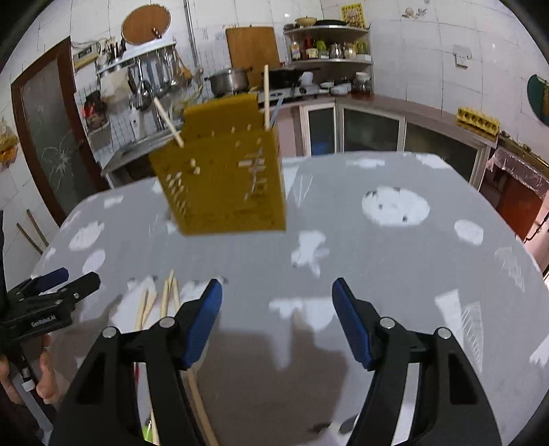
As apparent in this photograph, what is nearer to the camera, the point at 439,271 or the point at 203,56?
the point at 439,271

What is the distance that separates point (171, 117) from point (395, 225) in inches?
60.62

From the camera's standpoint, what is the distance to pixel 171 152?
0.686 feet

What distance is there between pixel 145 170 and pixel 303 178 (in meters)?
1.009

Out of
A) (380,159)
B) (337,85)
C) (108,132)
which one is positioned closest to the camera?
(380,159)

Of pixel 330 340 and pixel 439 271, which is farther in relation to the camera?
pixel 439 271

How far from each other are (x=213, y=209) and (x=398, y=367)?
0.249m

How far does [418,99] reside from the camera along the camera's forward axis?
116.6 centimetres

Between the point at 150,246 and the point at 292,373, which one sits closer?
the point at 292,373

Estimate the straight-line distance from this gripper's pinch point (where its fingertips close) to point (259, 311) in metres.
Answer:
0.076

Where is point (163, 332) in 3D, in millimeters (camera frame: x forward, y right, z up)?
(66, -43, -42)

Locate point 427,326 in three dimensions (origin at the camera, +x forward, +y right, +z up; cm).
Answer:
(14.1, 14.0, -9.4)

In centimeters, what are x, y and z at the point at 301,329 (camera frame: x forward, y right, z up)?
(16.9, 2.3, -9.1)

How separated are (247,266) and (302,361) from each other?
0.122 metres

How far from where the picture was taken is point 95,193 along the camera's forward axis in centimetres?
120.8

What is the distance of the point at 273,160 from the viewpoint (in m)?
0.215

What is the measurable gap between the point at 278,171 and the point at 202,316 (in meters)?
0.174

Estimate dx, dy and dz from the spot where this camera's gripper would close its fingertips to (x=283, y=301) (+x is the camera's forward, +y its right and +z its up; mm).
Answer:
(64, 7, -36)

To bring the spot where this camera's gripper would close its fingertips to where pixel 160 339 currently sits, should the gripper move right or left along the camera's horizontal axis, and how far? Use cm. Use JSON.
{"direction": "left", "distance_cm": 4.4}

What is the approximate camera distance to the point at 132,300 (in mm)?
207

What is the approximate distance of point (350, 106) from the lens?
3.953 feet

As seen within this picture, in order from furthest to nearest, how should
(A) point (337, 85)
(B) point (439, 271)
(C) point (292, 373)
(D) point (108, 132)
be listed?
1. (A) point (337, 85)
2. (D) point (108, 132)
3. (B) point (439, 271)
4. (C) point (292, 373)

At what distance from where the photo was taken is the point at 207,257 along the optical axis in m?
0.250

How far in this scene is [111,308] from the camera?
195 millimetres

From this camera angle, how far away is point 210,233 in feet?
0.930

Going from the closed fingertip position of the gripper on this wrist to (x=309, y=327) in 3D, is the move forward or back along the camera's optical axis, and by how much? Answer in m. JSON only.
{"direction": "forward", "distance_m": 0.040}

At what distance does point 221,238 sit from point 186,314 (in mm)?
198
